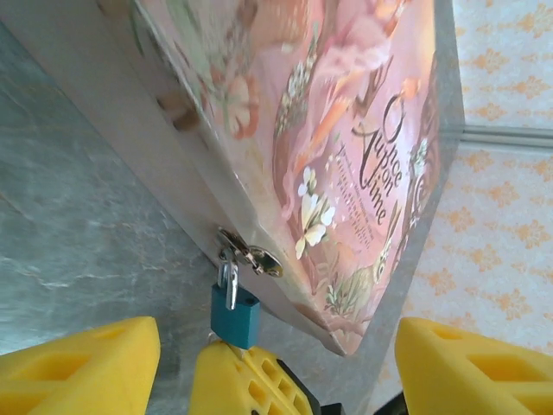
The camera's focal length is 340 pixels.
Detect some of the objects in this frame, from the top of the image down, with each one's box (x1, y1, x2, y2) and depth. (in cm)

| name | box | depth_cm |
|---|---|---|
| pink floral box | [137, 0, 440, 354] | 13.2 |
| teal padlock | [211, 252, 260, 349] | 15.0 |

